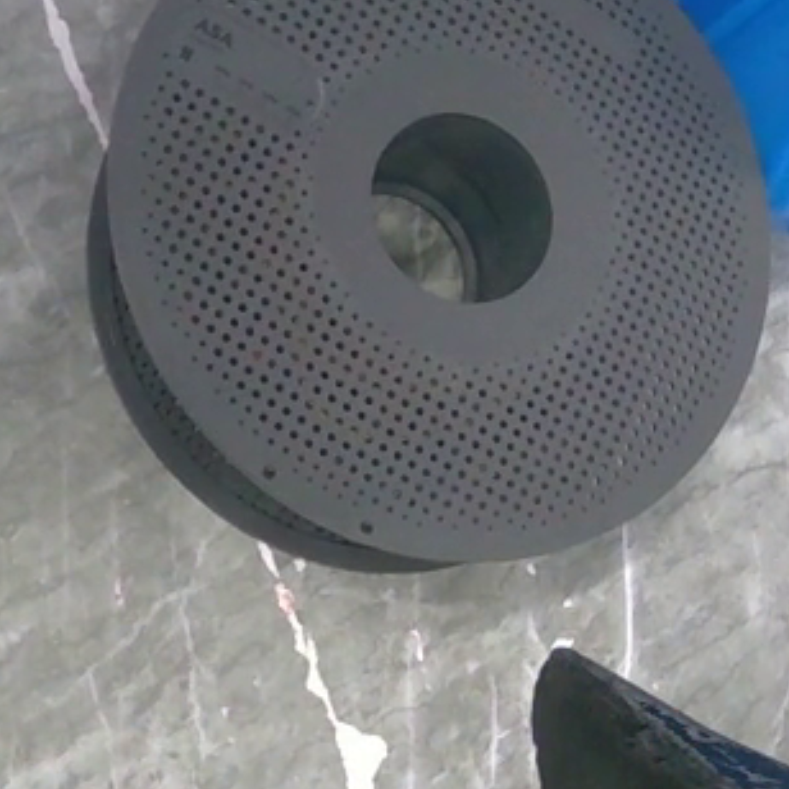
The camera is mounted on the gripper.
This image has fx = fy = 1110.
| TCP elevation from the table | 7.7 in |
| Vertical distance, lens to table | 13.5 in |
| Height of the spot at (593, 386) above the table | 2.6 in |
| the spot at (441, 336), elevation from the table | 2.6 in |
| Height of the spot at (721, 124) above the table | 2.6 in |
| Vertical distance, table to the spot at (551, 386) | 2.6 in |
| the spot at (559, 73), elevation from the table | 2.6 in |
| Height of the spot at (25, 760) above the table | 0.0 in |
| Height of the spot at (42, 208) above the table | 0.0 in |
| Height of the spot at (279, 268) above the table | 2.6 in |
